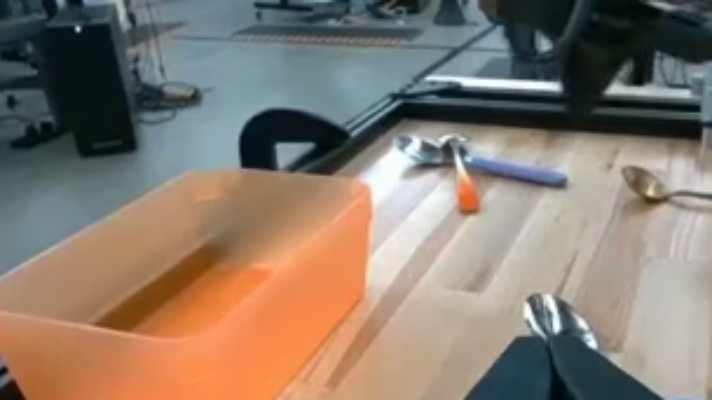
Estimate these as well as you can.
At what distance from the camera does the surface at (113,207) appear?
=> 3.033 m
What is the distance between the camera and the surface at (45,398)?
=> 0.368 m
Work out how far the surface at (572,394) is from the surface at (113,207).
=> 3.090 m
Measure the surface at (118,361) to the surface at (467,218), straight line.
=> 0.301 m
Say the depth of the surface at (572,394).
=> 0.081 m
